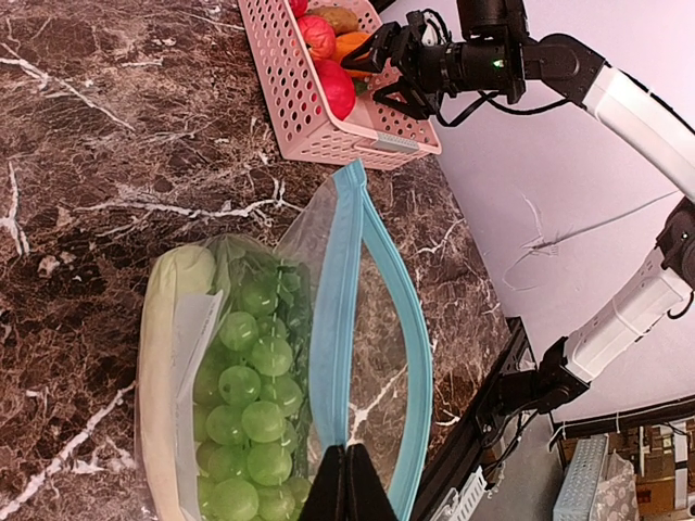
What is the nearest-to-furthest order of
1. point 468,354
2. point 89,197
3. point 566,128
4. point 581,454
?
point 89,197 < point 468,354 < point 566,128 < point 581,454

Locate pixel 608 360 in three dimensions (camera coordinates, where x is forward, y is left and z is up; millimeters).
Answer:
(381, -348, -128)

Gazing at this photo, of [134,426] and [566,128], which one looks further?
[566,128]

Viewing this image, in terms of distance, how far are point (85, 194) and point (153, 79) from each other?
136mm

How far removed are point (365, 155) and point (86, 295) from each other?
12.48 inches

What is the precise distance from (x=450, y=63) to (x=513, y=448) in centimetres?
54.7

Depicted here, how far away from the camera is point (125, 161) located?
0.250m

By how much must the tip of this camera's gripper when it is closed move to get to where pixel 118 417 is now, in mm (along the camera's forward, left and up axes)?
(103, 142, -45)

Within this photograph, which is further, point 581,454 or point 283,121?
point 581,454

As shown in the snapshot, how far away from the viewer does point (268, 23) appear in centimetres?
35.4

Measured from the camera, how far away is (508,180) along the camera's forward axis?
641 mm

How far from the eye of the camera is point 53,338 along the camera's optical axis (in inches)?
7.16

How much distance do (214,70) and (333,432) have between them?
14.62 inches

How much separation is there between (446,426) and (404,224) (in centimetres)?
26.7

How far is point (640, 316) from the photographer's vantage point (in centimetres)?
33.5

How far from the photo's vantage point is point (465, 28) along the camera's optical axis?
1.026 feet

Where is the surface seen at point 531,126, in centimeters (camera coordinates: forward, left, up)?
(58.2, -35.0, 24.4)

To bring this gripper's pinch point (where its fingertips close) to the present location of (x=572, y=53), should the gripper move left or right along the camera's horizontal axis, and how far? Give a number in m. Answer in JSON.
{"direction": "right", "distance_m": 0.209}

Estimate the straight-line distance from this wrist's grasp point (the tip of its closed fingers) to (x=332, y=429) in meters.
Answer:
0.009

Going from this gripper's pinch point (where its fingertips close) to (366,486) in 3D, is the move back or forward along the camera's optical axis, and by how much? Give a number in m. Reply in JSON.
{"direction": "back", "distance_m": 0.023}

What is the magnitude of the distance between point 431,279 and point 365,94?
0.932 ft

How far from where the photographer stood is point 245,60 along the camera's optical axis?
14.94 inches

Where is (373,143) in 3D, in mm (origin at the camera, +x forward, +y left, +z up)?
(365, -35, 120)

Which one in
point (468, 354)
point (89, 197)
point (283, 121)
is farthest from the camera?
point (468, 354)

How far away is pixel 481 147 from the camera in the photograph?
2.146ft

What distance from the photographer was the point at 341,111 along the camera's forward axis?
364mm

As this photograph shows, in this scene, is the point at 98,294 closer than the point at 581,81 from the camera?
Yes
